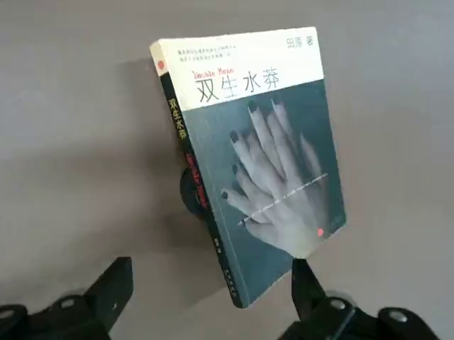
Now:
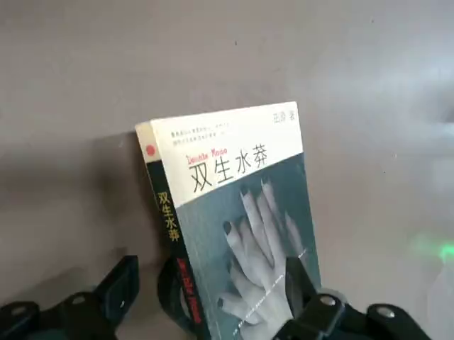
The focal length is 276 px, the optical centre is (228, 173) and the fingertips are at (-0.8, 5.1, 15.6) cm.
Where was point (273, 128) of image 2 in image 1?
[286, 53]
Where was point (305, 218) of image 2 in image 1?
[325, 144]
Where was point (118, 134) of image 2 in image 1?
[143, 59]
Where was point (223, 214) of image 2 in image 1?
[230, 125]
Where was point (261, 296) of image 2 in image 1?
[269, 202]
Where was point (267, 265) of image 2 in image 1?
[278, 178]
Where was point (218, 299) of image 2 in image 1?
[222, 192]
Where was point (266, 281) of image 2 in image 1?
[275, 191]
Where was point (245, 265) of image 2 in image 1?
[253, 172]
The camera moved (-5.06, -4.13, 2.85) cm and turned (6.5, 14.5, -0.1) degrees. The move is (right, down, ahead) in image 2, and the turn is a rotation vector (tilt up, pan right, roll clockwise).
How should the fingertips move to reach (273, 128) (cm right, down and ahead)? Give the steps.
Same point in image 1: (286, 53)
Lens distortion: small
With the camera's turn undone = (286, 53) rotated by (-6.5, -14.5, 0.1) degrees = (215, 91)
Shift in x = 215 - 273 = -58 px
Pixels from centre = 215 - 228 = -13 px
Depth = (focal length · move right - pixels from centre · move ahead) / shift = (276 · (-5.06) - (-13) · 2.85) / (-58) = (-1396.56 - (-37.05)) / (-58) = -1359.51 / (-58) = 23.4 cm
Right of the camera = (x - centre x) · depth / focal length = (273 - 228) · 23.4 / 276 = 3.8 cm
Down from the camera = (y - centre y) · depth / focal length = (128 - 173) · 23.4 / 276 = -3.8 cm
From the fingertips = (right, down, depth) - fingertips = (3.8, -3.8, 23.4) - (-0.8, 5.1, 15.6) = (4.6, -8.9, 7.8) cm
Between the fingers? no
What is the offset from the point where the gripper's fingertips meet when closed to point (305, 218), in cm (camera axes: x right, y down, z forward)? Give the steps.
Same point in image 1: (325, 144)
Lens distortion: small
With the camera's turn undone = (325, 144) rotated by (-6.5, -14.5, 0.1) degrees = (251, 176)
Shift in x = 251 - 305 = -54 px
Pixels from centre = 251 - 228 = 23 px
Depth = (focal length · move right - pixels from centre · move ahead) / shift = (276 · (-5.06) - 23 · 2.85) / (-54) = (-1396.56 - 65.55) / (-54) = -1462.11 / (-54) = 27.1 cm
Right of the camera = (x - centre x) · depth / focal length = (305 - 228) · 27.1 / 276 = 7.6 cm
Down from the camera = (y - centre y) · depth / focal length = (218 - 173) · 27.1 / 276 = 4.4 cm
From the fingertips = (right, down, depth) - fingertips = (7.6, 4.4, 27.1) - (-0.8, 5.1, 15.6) = (8.4, -0.7, 11.5) cm
Between the fingers? no
